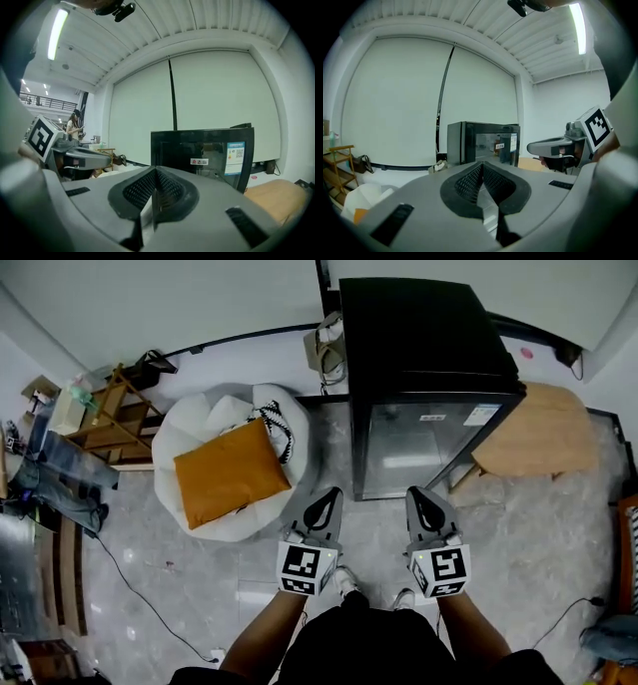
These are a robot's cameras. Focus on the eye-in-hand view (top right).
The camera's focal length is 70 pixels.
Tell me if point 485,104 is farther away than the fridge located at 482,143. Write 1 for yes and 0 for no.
1

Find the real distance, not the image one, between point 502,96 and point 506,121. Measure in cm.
57.3

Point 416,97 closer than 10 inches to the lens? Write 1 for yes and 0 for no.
0

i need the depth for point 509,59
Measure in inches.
55.8

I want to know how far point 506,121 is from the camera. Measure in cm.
158.1

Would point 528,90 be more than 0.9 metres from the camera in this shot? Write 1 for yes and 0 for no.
1

